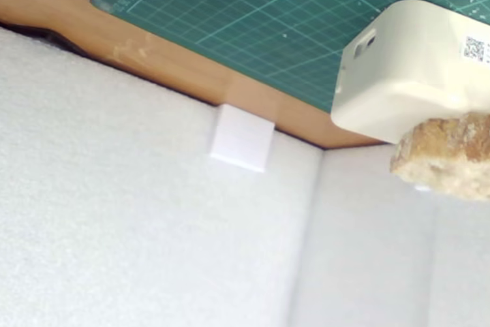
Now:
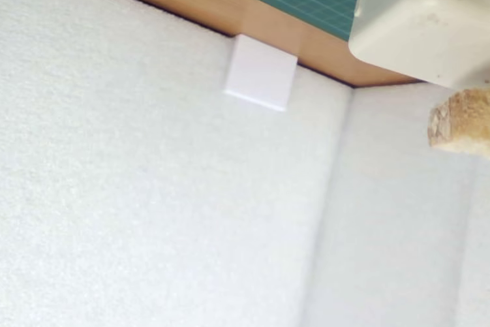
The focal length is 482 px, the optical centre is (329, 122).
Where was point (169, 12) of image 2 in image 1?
[161, 85]
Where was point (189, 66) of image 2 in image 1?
[178, 133]
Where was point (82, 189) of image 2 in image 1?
[77, 249]
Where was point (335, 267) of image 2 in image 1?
[311, 320]
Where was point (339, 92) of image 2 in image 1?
[311, 154]
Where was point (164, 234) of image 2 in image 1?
[151, 292]
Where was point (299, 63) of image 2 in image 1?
[276, 129]
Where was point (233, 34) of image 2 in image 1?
[217, 104]
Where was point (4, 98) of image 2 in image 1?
[9, 165]
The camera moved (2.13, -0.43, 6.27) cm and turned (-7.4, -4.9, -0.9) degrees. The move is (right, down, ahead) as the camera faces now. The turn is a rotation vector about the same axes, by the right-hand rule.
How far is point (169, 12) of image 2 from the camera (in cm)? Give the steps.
Match in image 1: (161, 85)
Lens distortion: small
Corrected for the turn = (161, 85) rotated by (7.4, 4.9, 0.9) degrees = (204, 21)
Parallax in x = 204 - 169 = 35 px
Pixels from centre = 204 - 329 = -125 px
Depth = (focal length * move right - pixels from centre * move ahead) / parallax = (482 * 2.13 - (-125) * 6.27) / 35 = (1026.66 - (-783.75)) / 35 = 1810.41 / 35 = 51.7 cm
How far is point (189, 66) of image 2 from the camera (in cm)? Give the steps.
Match in image 1: (178, 133)
Lens distortion: small
Corrected for the turn = (178, 133) rotated by (7.4, 4.9, 0.9) degrees = (222, 69)
Parallax in x = 222 - 189 = 33 px
Pixels from centre = 222 - 329 = -107 px
Depth = (focal length * move right - pixels from centre * move ahead) / parallax = (482 * 2.13 - (-107) * 6.27) / 33 = (1026.66 - (-670.89)) / 33 = 1697.55 / 33 = 51.4 cm
